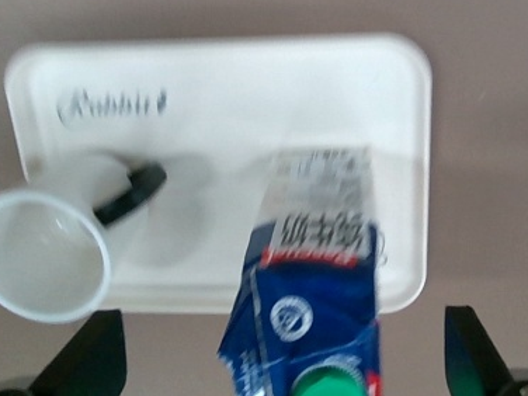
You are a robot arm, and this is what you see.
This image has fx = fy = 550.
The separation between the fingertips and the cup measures 309 millimeters.
